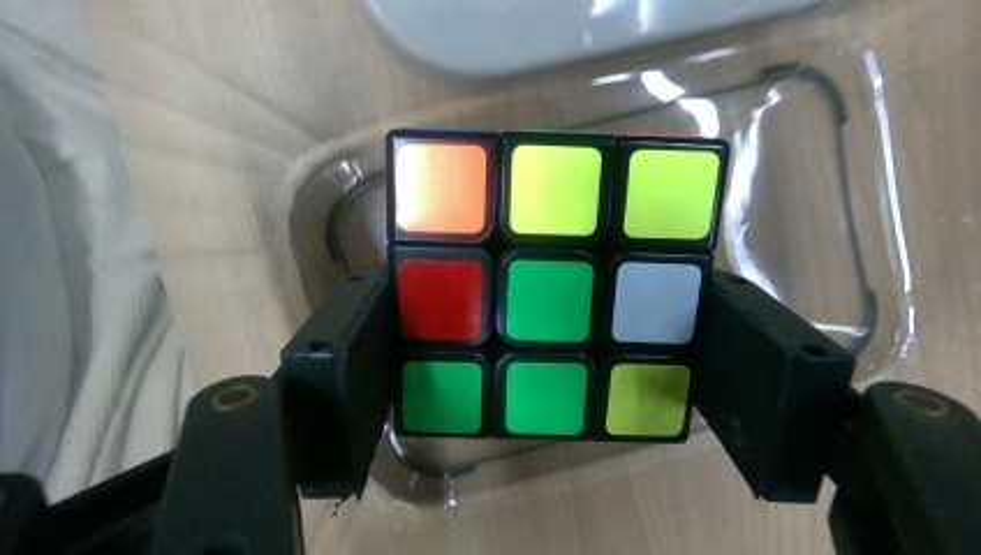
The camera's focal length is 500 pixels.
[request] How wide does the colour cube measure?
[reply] 5.8 cm.
